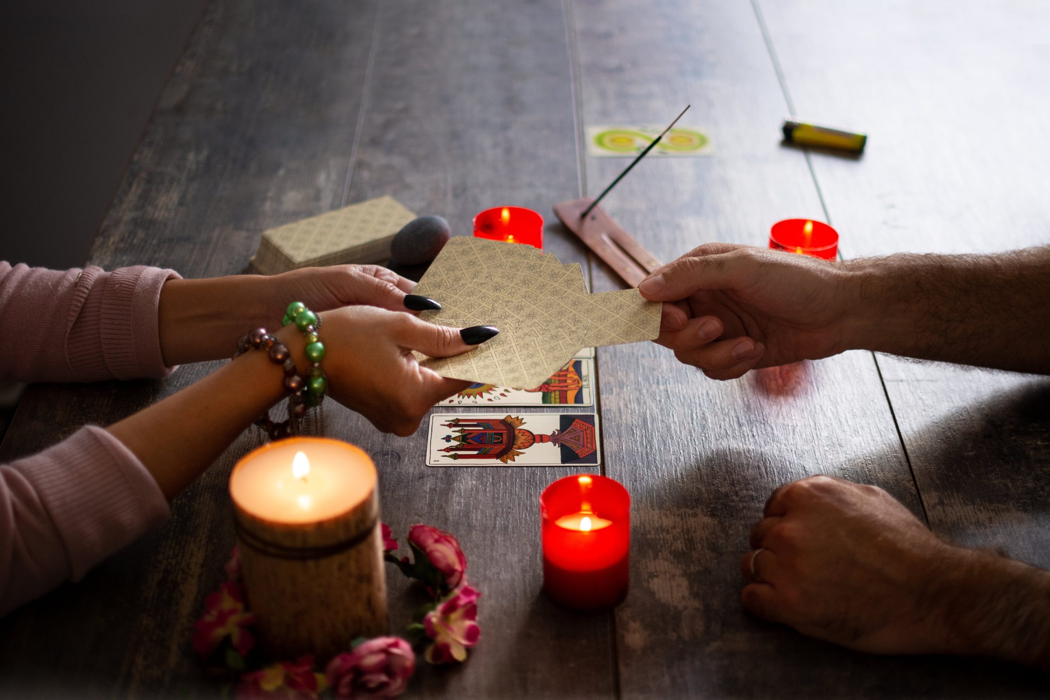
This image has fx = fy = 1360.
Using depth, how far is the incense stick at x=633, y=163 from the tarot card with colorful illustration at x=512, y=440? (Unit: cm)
about 32 centimeters
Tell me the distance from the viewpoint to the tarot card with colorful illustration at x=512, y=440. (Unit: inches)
about 36 inches
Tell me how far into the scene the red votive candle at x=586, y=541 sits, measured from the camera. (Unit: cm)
about 77 centimeters
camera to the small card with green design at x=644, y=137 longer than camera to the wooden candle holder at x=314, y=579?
yep
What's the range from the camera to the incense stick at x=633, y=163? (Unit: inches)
about 44 inches
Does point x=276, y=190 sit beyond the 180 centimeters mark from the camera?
nope
